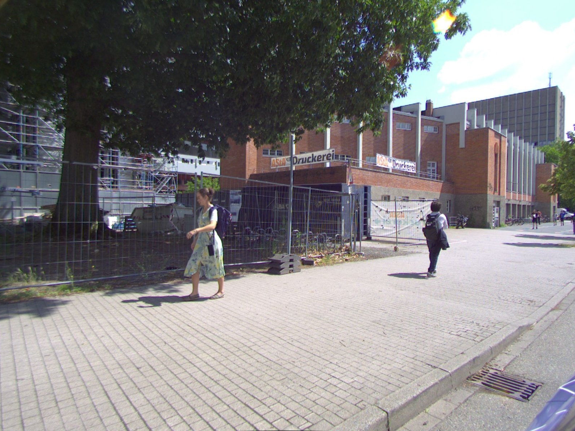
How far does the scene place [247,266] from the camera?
28.0 ft

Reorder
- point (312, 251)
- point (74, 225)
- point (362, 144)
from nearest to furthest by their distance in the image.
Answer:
point (312, 251), point (74, 225), point (362, 144)

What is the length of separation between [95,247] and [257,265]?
5.28 metres

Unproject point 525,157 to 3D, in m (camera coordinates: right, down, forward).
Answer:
(38.53, -9.04, 58.05)

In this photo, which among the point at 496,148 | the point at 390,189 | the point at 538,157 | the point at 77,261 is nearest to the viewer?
the point at 77,261

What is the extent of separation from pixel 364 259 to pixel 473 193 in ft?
91.4

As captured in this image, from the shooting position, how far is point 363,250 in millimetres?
13257

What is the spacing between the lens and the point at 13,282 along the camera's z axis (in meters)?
5.97

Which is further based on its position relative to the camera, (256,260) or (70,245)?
(70,245)

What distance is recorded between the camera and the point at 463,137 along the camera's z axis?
34.0 metres

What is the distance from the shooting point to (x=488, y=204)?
108 feet

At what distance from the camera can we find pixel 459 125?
1355 inches

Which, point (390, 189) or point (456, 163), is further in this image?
point (456, 163)

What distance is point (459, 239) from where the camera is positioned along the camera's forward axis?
724 inches

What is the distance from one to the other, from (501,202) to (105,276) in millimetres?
38134

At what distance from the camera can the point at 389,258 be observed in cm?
1081

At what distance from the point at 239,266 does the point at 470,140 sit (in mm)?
32321

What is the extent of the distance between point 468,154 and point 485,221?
6.28 metres

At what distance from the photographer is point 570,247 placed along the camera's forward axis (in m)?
15.6

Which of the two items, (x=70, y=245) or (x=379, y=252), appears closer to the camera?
(x=70, y=245)

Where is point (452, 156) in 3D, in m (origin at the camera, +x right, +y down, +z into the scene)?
(16.10, -5.52, 34.96)

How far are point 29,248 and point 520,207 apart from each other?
57.7m

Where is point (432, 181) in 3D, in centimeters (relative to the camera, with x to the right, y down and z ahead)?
(1246, -283, 3075)
